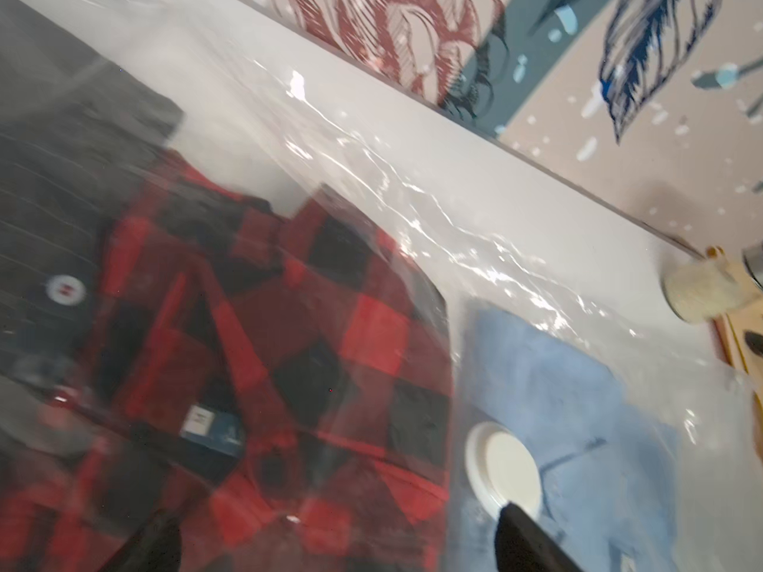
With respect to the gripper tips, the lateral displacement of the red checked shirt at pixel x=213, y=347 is 6 cm left.
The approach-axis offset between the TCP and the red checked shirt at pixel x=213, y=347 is 10 cm.
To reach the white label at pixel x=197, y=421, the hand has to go left.
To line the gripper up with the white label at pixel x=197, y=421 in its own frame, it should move 6 cm left and 4 cm down.
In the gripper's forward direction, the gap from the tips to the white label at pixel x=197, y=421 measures 7 cm.
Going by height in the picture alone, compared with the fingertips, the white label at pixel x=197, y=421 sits higher.
